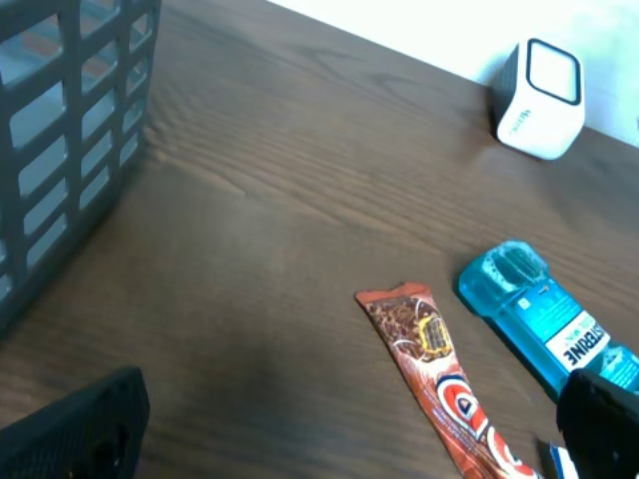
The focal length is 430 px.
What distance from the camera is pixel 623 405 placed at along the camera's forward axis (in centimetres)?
7.2

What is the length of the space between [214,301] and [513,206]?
0.983 ft

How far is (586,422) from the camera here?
3.22 inches

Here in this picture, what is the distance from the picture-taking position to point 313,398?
0.23 metres

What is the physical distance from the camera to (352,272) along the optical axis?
0.30 meters

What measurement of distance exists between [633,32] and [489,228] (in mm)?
372

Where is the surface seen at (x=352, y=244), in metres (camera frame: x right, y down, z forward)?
(0.024, 0.003, 0.313)

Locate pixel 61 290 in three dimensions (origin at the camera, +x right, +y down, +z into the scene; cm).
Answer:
(-13.3, 2.7, 23.2)

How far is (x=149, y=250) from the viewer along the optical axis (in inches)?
10.31

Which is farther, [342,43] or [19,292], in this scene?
[342,43]

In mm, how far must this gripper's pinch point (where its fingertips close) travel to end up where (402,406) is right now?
166

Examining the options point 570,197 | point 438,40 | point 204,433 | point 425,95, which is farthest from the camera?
point 438,40

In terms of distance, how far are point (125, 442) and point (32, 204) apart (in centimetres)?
10.9

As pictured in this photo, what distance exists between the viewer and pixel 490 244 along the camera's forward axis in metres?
0.36

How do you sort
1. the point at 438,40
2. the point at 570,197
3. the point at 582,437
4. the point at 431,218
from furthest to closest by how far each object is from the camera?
the point at 438,40
the point at 570,197
the point at 431,218
the point at 582,437

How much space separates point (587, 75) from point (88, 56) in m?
0.61

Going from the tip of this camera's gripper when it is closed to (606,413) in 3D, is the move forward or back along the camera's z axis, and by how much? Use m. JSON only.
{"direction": "back", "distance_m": 0.020}

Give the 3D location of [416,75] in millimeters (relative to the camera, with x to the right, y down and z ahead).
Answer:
(120, -204, 529)

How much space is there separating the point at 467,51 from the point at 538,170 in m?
0.20

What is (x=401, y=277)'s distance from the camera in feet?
1.00

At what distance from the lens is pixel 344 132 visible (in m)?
0.40

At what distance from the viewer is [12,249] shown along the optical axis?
168 millimetres

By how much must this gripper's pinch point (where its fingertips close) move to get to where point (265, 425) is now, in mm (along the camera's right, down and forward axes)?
(-33, 59, 122)

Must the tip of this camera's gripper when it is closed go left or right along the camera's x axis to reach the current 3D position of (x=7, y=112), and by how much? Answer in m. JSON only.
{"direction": "left", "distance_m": 0.095}

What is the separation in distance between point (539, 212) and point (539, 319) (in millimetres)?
179

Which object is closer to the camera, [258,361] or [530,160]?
[258,361]

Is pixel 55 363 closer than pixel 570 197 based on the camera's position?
Yes
